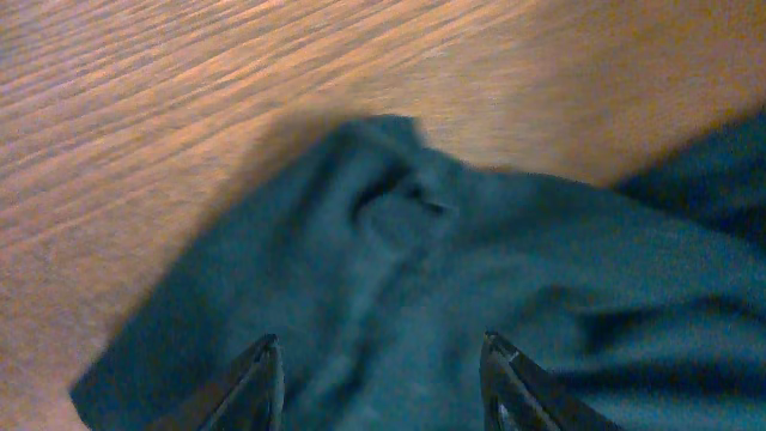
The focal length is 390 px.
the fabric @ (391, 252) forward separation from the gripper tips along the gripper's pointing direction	1.9 in
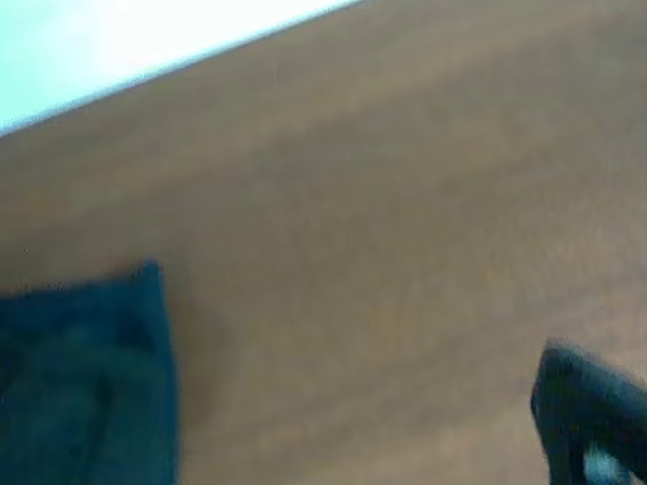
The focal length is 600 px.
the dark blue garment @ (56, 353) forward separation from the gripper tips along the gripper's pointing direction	9.5 in
